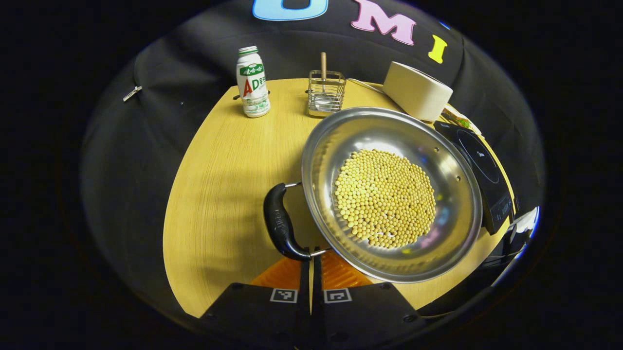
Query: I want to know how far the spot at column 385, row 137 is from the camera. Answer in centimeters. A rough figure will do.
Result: approximately 25 centimeters
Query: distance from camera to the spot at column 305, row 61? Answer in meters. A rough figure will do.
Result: approximately 0.46 meters
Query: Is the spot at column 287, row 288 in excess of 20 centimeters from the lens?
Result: nope
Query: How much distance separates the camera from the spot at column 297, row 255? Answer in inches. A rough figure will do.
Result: approximately 4 inches
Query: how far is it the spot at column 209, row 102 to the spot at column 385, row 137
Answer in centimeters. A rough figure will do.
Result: approximately 67 centimeters
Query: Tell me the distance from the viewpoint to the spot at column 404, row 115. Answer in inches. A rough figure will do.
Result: approximately 9 inches
